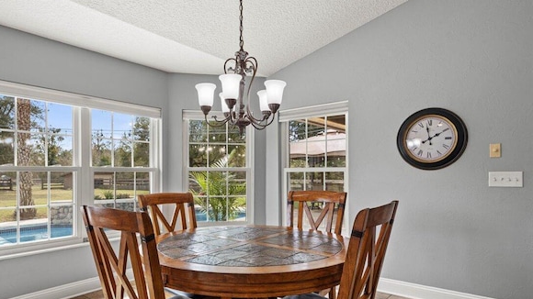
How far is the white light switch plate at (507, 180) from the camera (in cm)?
274.6
